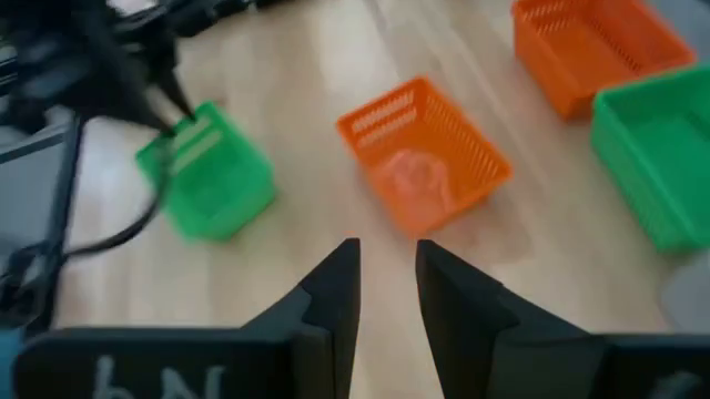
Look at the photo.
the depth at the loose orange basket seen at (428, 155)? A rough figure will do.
From the viewpoint of this photo, the loose orange basket seen at (428, 155) is 404 millimetres away.
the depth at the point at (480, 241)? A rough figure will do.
From the viewpoint of this photo, the point at (480, 241) is 354 millimetres away.
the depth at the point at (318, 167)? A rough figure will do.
From the viewpoint of this photo, the point at (318, 167) is 426 millimetres away.
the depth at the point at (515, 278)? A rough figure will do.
From the viewpoint of this photo, the point at (515, 278) is 332 millimetres away.
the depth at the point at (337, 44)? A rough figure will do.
From the viewpoint of this photo, the point at (337, 44) is 520 millimetres away.
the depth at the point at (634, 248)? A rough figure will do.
From the viewpoint of this photo, the point at (634, 248) is 326 millimetres away.
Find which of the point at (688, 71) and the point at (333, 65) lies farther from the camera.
As for the point at (688, 71) and the point at (333, 65), the farther away is the point at (333, 65).
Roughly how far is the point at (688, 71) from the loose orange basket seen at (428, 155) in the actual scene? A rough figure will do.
The estimated distance from the loose orange basket seen at (428, 155) to the point at (688, 71) is 247 millimetres.
